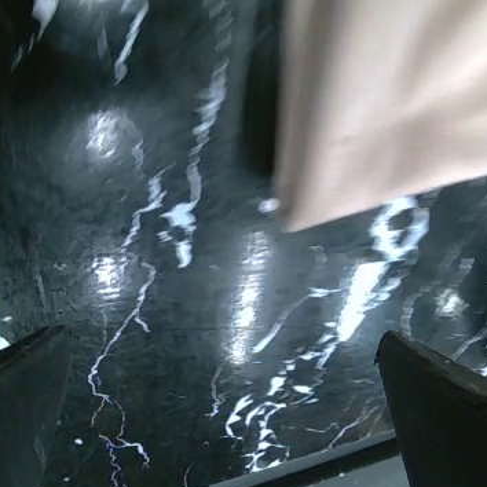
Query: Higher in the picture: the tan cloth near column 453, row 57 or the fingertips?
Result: In the picture, the tan cloth near column 453, row 57 appears higher than the fingertips.
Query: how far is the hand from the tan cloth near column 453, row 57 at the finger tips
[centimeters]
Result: The fingertips are 10.1 centimeters from the tan cloth.
